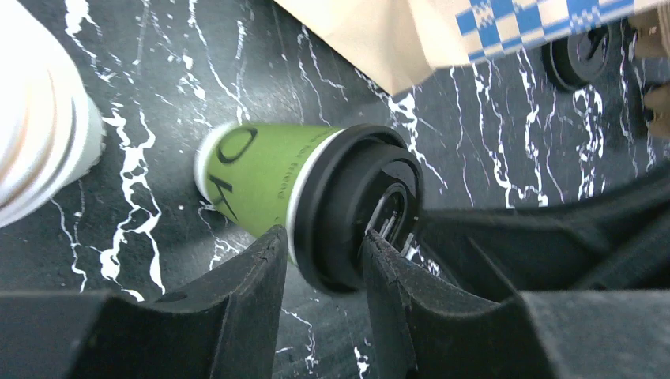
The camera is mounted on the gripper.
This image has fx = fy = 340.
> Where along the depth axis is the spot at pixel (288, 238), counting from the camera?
154 millimeters.
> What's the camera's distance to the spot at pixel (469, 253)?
172 millimeters.
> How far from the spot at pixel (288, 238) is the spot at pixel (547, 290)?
117 millimeters.
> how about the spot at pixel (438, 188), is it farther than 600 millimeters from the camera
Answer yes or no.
No.
